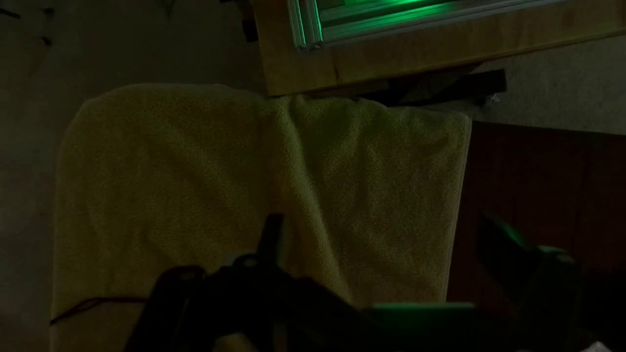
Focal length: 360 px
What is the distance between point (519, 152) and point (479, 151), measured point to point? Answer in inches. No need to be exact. Roughly 2 in.
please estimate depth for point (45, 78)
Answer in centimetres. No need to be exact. Roughly 128 cm.
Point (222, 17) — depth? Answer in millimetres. Roughly 1208 mm.
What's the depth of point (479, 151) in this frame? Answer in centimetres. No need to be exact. Roughly 55 cm.
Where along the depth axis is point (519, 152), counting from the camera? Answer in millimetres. Roughly 545 mm.
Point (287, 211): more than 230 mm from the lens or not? Yes.
